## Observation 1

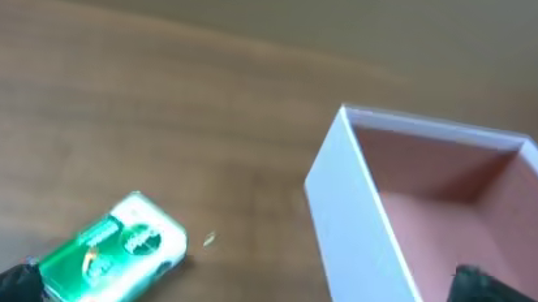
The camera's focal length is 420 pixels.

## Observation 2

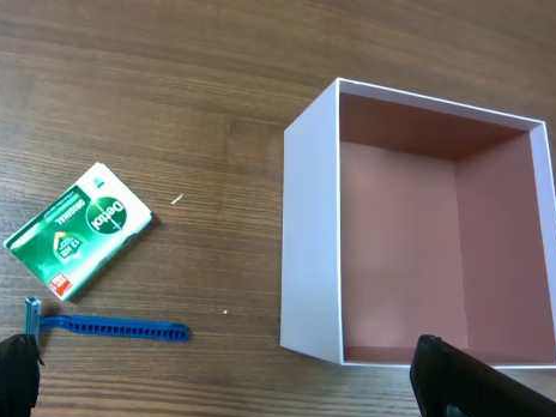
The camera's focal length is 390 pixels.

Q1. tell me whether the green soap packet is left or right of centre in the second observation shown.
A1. Left

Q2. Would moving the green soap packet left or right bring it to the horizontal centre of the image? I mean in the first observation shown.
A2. Right

